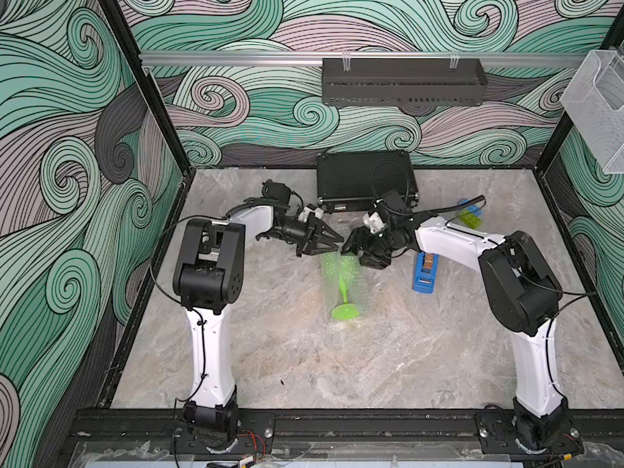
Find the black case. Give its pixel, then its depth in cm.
(367, 188), 81.6 cm
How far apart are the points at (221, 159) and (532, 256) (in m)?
1.014
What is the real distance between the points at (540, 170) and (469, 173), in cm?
25.1
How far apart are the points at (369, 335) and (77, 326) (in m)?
0.630
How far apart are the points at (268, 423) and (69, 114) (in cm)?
74.8
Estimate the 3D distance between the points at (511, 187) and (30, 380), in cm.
125.9
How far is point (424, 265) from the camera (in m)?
0.954
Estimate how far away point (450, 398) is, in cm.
79.6
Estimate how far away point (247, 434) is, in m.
0.730
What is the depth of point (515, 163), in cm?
128.3
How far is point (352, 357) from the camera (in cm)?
84.9
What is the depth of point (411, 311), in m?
0.921
